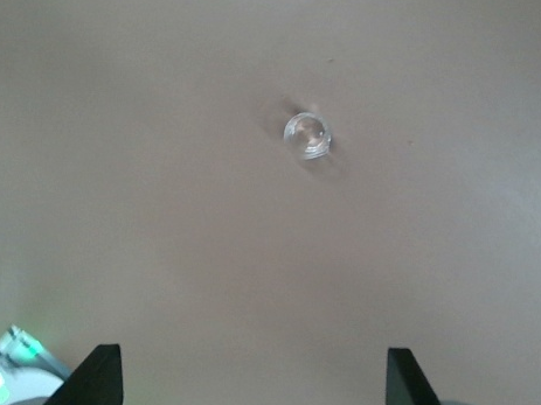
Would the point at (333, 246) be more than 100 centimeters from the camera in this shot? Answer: no
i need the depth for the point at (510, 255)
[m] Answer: 0.530
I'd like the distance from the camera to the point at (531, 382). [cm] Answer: 56.5
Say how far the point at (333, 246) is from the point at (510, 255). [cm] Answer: 21.1
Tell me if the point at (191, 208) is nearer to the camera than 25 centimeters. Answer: no
